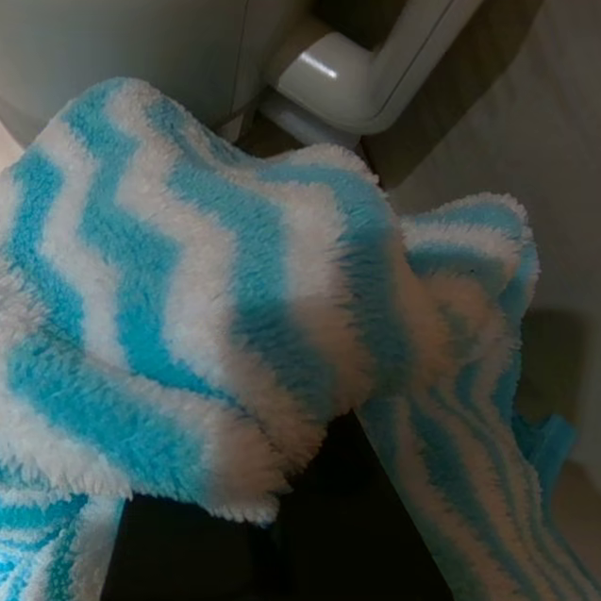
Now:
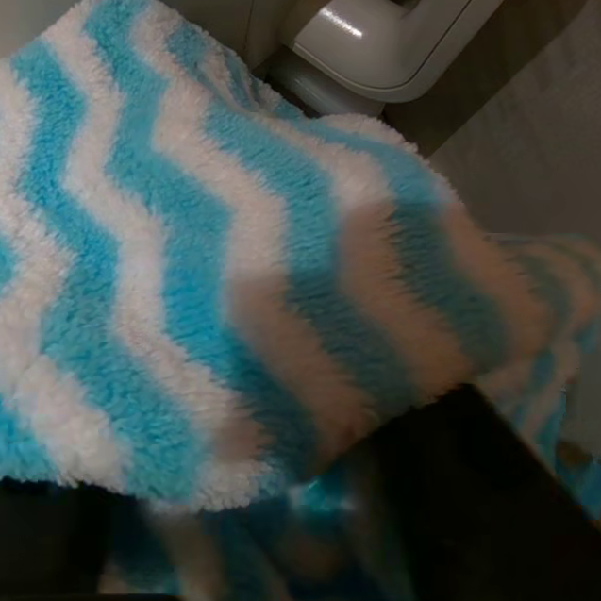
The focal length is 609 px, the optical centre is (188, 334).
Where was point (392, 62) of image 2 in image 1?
[363, 100]
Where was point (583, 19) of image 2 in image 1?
[518, 62]
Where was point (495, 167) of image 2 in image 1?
[459, 188]
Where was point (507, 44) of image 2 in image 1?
[461, 82]
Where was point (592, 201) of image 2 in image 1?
[538, 215]
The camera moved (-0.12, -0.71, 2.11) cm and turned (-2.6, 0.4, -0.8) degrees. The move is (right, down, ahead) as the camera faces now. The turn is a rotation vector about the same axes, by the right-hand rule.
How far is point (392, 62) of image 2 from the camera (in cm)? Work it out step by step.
In image 1: (363, 100)
Lens distortion: small
Without the rotation = (363, 100) rotated by (2.6, -0.4, 0.8) degrees = (365, 71)
Shift in x = 365 − 392 = -27 px
Pixels from centre = 365 − 188 = 177 px
Depth = (focal length × move right − pixels from centre × move ahead) ÷ shift = (609 × (-0.12) − 177 × 2.11) ÷ (-27) = (-73.08 − 373.47) ÷ (-27) = -446.55 ÷ (-27) = 16.5 cm
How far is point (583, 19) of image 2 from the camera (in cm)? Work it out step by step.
In image 1: (518, 62)
Lens distortion: too large to triangulate
Estimated depth ≈ 13.2 cm
